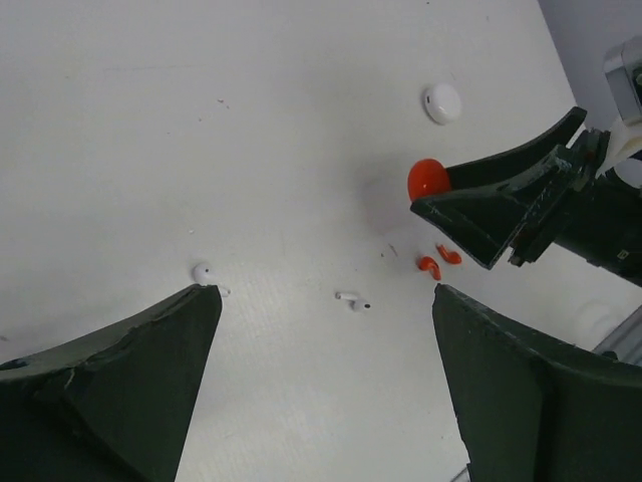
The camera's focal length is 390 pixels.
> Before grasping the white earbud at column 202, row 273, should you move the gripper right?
No
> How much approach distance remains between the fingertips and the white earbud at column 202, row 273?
About 3.7 inches.
